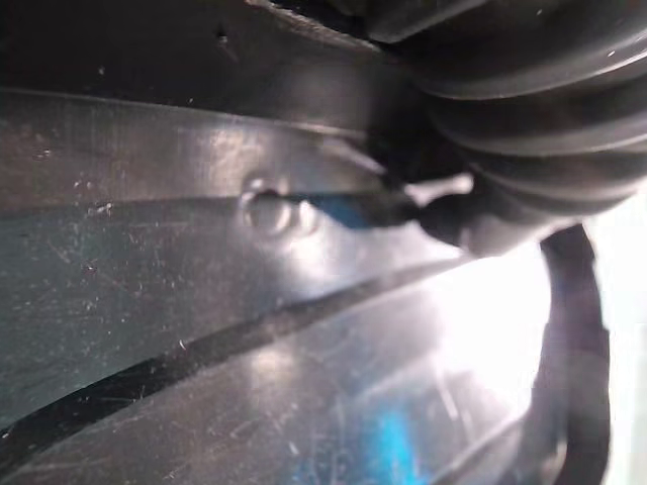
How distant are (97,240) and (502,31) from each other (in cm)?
9.9

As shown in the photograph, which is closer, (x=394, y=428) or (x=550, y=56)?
(x=550, y=56)

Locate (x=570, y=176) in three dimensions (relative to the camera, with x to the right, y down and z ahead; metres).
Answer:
(0.054, -0.017, 0.070)

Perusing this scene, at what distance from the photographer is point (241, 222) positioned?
9.5cm

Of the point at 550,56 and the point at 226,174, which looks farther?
the point at 226,174

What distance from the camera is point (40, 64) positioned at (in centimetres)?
6.7

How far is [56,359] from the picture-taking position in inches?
2.74

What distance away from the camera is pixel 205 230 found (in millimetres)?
90

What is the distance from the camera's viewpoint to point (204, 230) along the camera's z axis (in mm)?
89

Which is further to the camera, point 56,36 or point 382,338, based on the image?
point 382,338

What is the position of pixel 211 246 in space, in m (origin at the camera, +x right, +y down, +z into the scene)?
(-0.036, -0.002, 0.090)

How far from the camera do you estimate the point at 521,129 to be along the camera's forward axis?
0.214 feet

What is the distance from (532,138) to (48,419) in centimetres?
12.1

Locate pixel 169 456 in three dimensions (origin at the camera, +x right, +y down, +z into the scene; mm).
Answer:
(-42, 52, 78)

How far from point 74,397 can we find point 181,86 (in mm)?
82

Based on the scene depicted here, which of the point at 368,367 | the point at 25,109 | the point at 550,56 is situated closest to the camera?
the point at 550,56

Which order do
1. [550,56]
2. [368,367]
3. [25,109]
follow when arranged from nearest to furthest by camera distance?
1. [550,56]
2. [25,109]
3. [368,367]

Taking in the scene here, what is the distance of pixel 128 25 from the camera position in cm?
6.5

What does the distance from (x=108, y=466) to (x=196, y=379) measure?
0.025m

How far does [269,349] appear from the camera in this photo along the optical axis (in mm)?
95

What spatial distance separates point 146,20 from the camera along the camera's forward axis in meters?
0.064

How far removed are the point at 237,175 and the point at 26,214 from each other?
0.050 meters

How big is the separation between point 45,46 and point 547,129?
0.107 meters
